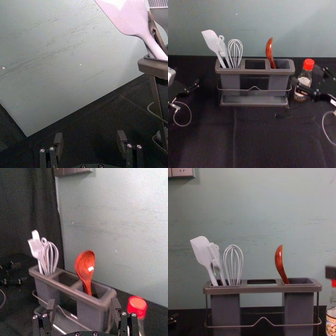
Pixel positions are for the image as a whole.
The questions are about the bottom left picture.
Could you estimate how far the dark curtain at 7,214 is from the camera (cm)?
78 cm, roughly.
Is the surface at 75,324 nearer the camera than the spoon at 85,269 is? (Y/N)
N
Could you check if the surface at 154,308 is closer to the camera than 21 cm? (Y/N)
N
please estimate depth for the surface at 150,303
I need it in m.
It's 0.49 m away.
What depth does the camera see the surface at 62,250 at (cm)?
Close to 105 cm.
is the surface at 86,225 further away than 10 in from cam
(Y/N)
Y
